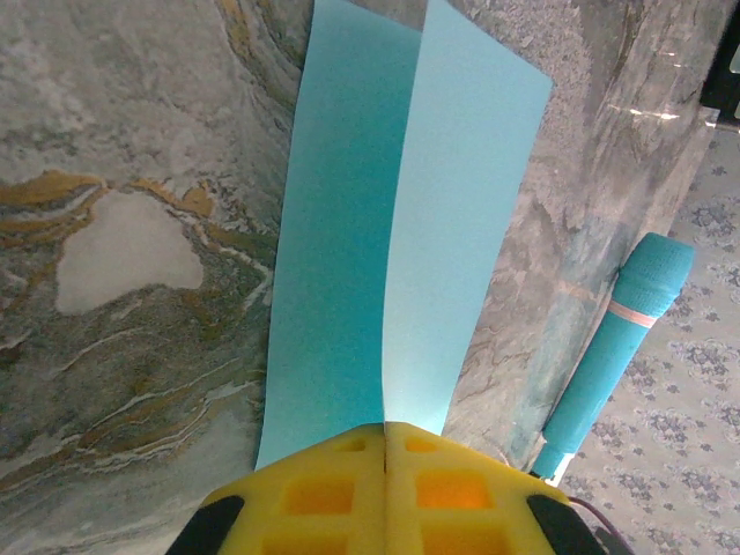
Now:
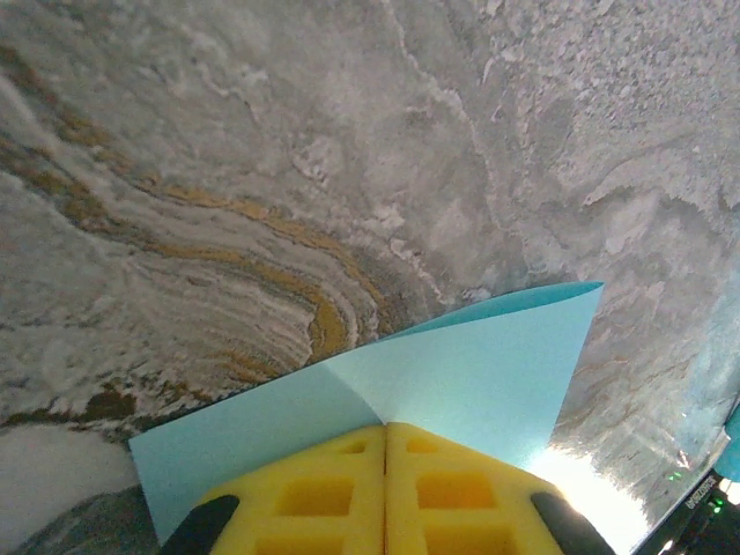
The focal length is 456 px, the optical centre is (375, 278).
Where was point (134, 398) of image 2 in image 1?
[213, 204]
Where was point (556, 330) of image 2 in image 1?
[463, 277]
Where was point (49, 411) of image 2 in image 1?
[161, 187]
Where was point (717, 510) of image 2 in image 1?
hidden
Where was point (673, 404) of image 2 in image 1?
[516, 391]
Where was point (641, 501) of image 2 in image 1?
hidden
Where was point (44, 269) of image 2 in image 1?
[202, 68]
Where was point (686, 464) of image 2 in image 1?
[515, 459]
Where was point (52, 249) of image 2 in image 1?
[212, 55]
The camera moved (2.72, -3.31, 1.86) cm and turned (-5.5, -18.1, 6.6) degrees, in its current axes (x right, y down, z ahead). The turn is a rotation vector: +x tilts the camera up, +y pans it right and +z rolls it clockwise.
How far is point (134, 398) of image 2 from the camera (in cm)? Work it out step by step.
Same point in image 1: (213, 204)
Lens distortion: small
With the camera's turn undone = (213, 204) rotated by (5.5, 18.1, -6.6) degrees = (352, 174)
Shift in y = 174 - 398 = -224 px
Pixels from centre = 174 - 278 = -104 px
Depth = (focal length × move down - pixels from centre × move ahead) / shift = (456 × (-3.31) - (-104) × 1.86) / (-224) = (-1509.36 - (-193.44)) / (-224) = -1315.92 / (-224) = 5.9 cm
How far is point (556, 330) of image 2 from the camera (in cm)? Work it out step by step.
Same point in image 1: (463, 277)
Lens distortion: small
With the camera's turn undone = (463, 277) rotated by (5.5, 18.1, -6.6) degrees = (625, 209)
Shift in y = 209 - 330 = -121 px
Pixels from centre = 209 - 278 = -69 px
Depth = (focal length × move down - pixels from centre × move ahead) / shift = (456 × (-3.31) - (-69) × 1.86) / (-121) = (-1509.36 - (-128.34)) / (-121) = -1381.02 / (-121) = 11.4 cm
